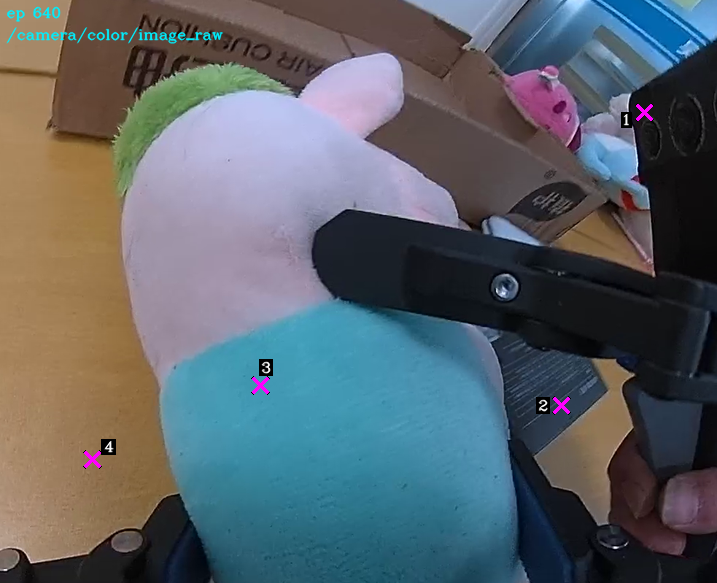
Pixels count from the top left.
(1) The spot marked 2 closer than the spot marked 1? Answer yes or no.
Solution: No.
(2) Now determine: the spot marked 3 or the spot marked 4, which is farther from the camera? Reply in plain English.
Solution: Of the spot marked 3 and the spot marked 4, the more distant from the viewpoint is the spot marked 4.
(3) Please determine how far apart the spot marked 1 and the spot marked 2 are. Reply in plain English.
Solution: The Euclidean distance from the spot marked 1 to the spot marked 2 measures 0.150 m.
